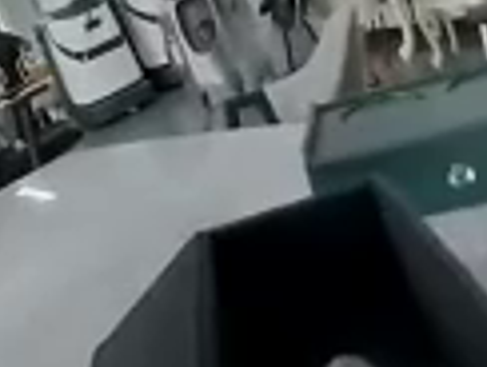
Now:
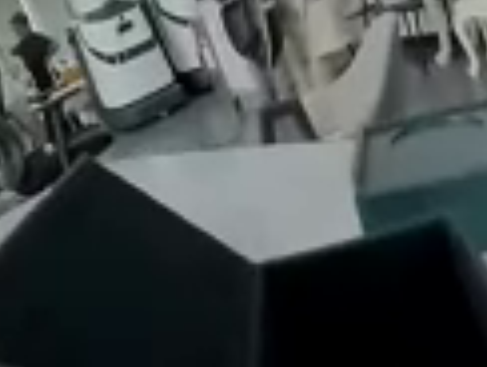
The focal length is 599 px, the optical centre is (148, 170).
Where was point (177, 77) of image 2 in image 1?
[145, 73]
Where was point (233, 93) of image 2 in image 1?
[201, 88]
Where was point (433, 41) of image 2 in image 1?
[396, 34]
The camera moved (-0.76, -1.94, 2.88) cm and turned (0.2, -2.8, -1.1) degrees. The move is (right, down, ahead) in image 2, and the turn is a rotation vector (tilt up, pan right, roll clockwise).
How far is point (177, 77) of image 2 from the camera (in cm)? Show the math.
Same point in image 1: (145, 73)
Lens distortion: small
Without the rotation = (145, 73) rotated by (-0.2, 2.8, 1.1) degrees = (176, 75)
Parallax in y = 75 - 77 = -2 px, too small to triangulate
Estimated depth ≈ 534.2 cm
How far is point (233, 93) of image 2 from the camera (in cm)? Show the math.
Same point in image 1: (201, 88)
Lens distortion: small
Without the rotation = (201, 88) rotated by (-0.2, 2.8, 1.1) degrees = (232, 91)
Parallax in y = 91 - 93 = -2 px, too small to triangulate
Estimated depth ≈ 475.2 cm
